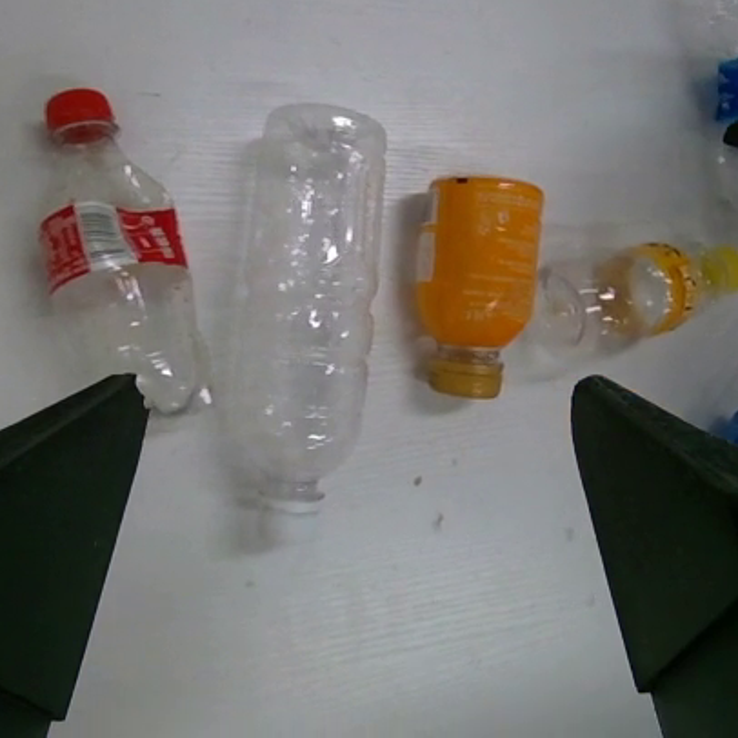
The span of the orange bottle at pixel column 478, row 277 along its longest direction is 0.114 metres.
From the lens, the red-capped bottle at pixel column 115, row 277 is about 0.296 metres away.
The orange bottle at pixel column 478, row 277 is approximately 0.064 metres in width.
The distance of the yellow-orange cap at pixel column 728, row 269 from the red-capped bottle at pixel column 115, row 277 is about 0.359 metres.
